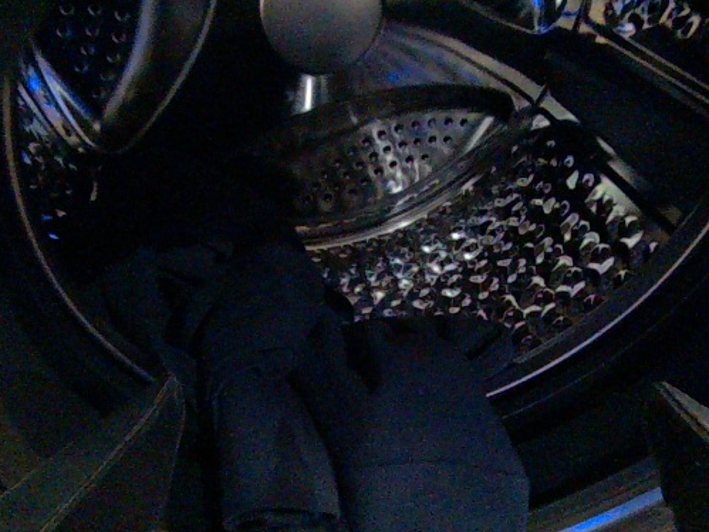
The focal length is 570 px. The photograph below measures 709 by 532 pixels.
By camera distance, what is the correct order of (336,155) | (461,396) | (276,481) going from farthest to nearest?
(336,155) → (461,396) → (276,481)

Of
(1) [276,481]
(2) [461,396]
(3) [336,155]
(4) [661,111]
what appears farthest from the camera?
(3) [336,155]

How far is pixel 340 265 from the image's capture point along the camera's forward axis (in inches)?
24.22

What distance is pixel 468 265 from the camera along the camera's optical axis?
0.577 meters

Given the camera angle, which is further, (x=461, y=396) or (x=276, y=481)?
(x=461, y=396)

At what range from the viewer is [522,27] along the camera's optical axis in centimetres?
57.3

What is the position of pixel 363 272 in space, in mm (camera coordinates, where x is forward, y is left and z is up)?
(606, -9, -7)

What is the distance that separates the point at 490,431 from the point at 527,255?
0.936 ft

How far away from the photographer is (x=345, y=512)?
0.827ft

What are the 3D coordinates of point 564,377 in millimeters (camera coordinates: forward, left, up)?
(347, -130, -69)

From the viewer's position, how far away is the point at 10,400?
17.7 cm

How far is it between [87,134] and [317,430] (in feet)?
1.181

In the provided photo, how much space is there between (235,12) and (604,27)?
12.90 inches

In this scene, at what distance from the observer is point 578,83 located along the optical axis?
53.7cm

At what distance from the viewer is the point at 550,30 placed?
1.847 ft

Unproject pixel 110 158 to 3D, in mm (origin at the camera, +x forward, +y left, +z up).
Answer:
(509, 218, 95)

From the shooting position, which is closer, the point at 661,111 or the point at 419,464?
the point at 419,464

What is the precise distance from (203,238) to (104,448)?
324 mm

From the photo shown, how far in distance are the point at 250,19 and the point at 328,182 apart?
181 millimetres

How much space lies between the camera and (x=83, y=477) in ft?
0.235

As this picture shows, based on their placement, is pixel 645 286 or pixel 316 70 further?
pixel 316 70

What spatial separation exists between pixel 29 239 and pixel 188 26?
1.039ft

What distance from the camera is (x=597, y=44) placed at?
1.710 ft
